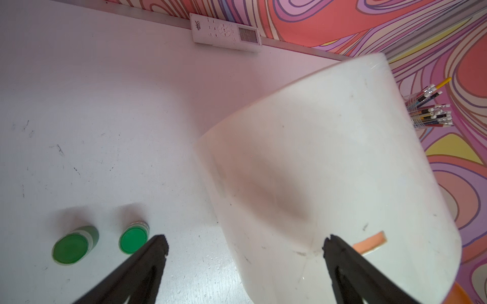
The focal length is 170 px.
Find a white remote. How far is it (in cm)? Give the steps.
Position in the image: (225, 33)
Opposite edges: (190, 27), (261, 42)
Apparent size = sqrt((261 - 190)^2 + (42 - 27)^2) = 73 px
True size ≈ 15.4 cm
Distance from the camera = focal length * true size / apparent size = 170 * 15.4 / 73 = 35.9 cm
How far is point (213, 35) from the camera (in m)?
0.34
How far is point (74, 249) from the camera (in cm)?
19.9
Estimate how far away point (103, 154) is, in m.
0.25
